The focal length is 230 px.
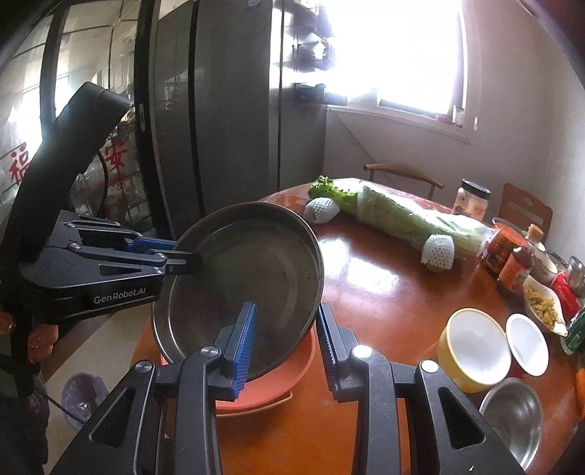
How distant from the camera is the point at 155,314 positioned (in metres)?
0.14

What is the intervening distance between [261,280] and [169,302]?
7.6cm

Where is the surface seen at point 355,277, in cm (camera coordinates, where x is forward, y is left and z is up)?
(33.8, -10.3, -4.3)

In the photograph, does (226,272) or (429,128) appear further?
(429,128)

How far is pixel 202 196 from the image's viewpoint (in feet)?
3.92

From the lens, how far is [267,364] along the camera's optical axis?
0.399 feet

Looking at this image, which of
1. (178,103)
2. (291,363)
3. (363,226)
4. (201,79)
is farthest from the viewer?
(178,103)

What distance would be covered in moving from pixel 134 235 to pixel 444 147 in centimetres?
146.4

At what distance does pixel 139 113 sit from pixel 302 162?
115.7 cm

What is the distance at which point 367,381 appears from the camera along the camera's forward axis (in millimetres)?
62

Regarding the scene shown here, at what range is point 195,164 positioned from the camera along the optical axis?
3.596 ft

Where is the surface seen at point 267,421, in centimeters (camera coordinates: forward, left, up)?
(16.6, 2.0, -16.1)

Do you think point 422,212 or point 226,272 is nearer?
point 226,272

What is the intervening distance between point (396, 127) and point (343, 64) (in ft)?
1.80

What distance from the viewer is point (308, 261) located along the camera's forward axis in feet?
0.50

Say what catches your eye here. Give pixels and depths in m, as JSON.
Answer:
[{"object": "orange plates", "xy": [271, 387], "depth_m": 0.186}, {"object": "desk", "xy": [384, 292], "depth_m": 0.312}]

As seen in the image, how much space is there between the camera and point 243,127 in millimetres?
840

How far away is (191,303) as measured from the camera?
0.524ft
